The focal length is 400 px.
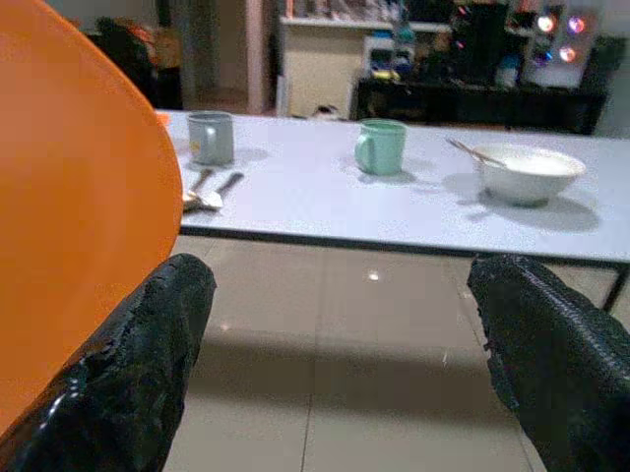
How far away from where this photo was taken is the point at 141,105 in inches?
7.60

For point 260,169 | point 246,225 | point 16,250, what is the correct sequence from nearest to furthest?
point 16,250
point 246,225
point 260,169

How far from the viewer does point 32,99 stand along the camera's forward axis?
0.578 ft

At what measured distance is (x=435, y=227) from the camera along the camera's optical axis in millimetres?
510

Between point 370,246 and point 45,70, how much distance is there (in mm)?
360

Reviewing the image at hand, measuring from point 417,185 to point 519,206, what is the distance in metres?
0.15

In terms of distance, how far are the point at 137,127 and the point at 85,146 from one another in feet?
0.08

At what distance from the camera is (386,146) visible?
2.155 ft

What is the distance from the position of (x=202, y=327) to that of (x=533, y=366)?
7.0 centimetres

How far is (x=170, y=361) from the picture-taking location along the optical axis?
0.236 feet

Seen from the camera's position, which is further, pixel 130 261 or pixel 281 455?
pixel 281 455

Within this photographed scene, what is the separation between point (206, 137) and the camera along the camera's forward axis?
2.193 feet

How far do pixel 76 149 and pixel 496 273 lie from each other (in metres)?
0.19

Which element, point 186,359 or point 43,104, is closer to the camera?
point 186,359

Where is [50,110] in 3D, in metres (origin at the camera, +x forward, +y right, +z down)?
(0.179, -0.118, -0.056)

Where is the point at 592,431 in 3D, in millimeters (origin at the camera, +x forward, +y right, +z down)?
(61, 43, 30)

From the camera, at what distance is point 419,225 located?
51.5 cm

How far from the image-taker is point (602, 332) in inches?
2.51

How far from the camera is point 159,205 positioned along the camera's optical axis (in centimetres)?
19.9

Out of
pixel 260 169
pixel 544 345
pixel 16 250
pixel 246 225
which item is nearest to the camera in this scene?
pixel 544 345

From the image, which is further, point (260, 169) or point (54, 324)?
point (260, 169)

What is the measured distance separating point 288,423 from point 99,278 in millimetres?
898

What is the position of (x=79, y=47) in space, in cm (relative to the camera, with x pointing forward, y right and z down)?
(17.7, -10.4, -8.3)
